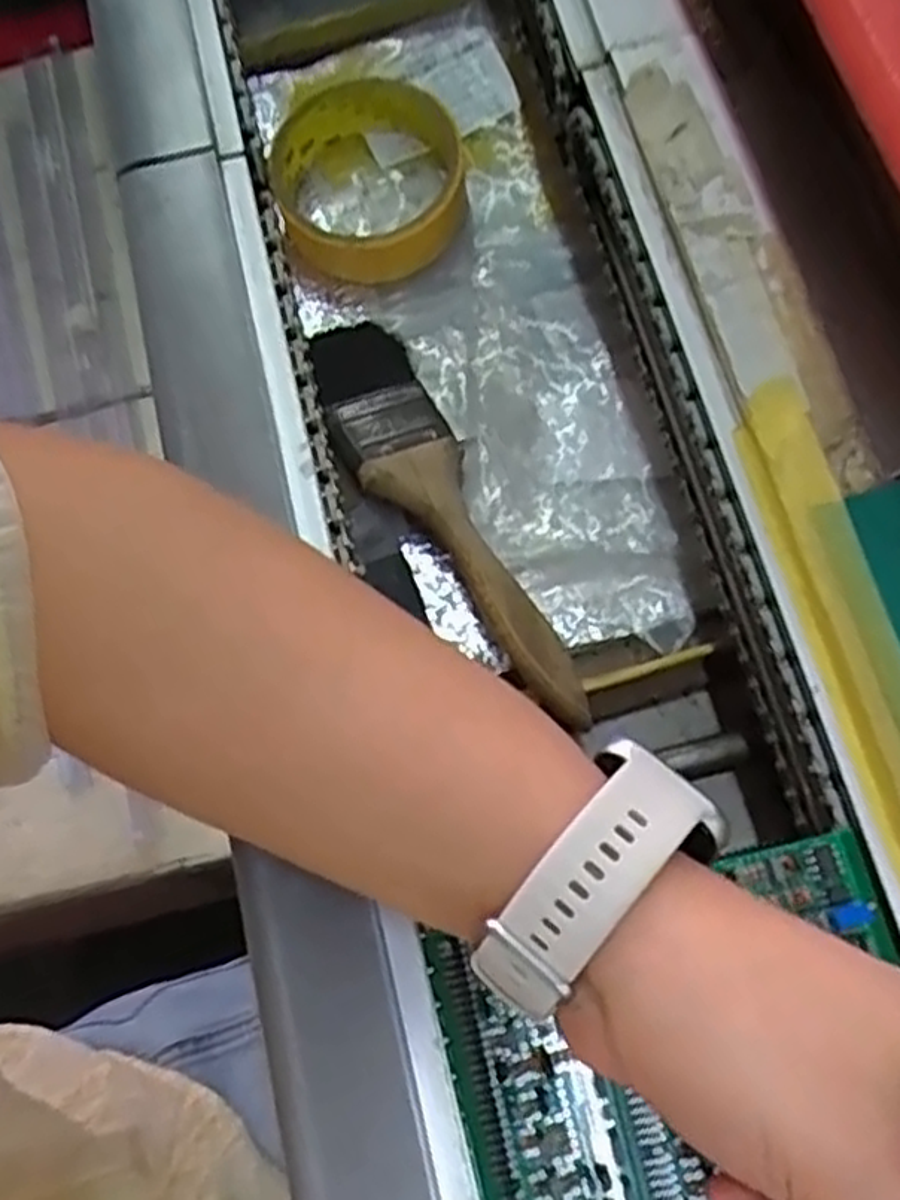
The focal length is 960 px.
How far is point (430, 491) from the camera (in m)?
0.373
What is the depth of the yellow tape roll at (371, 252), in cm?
43.8
